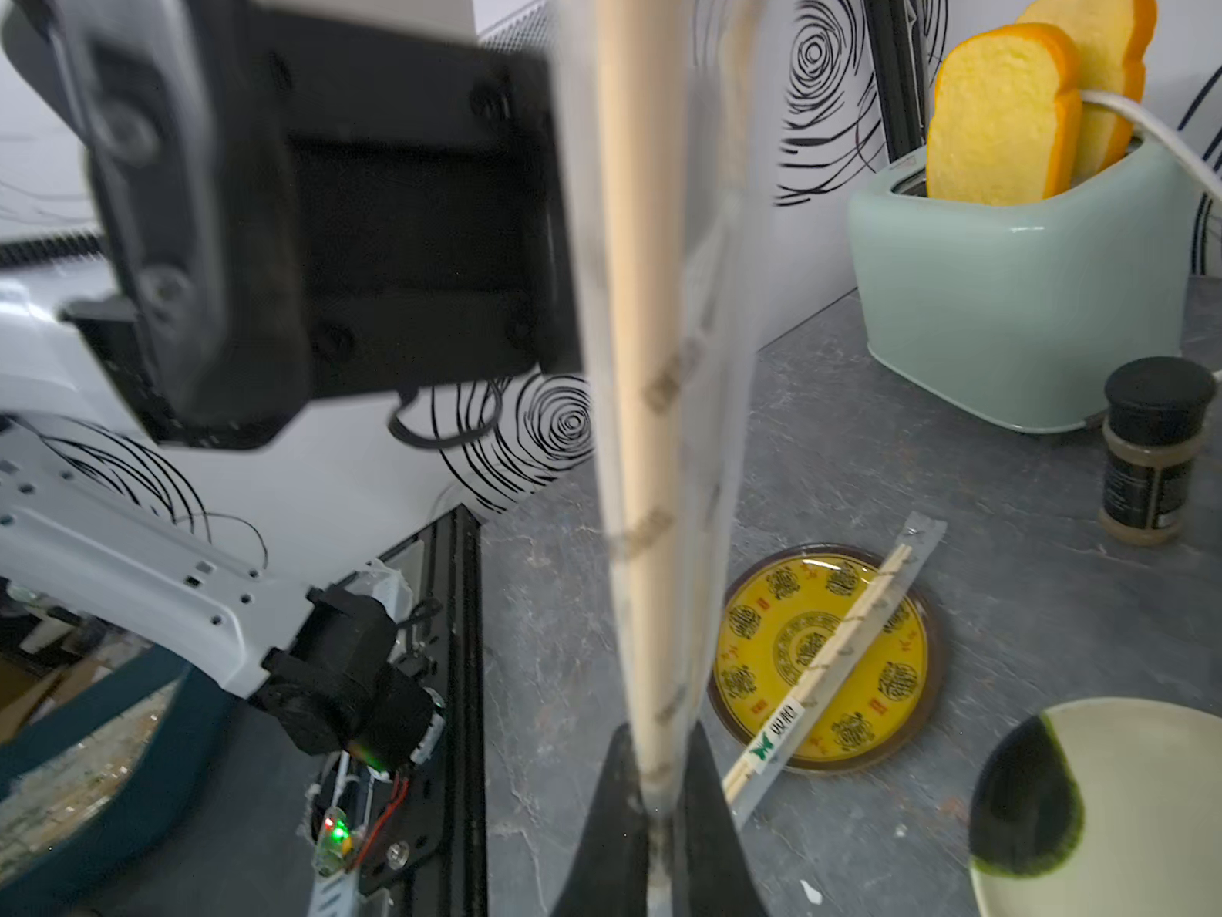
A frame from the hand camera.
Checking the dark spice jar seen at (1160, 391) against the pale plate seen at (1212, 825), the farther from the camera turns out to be the dark spice jar.
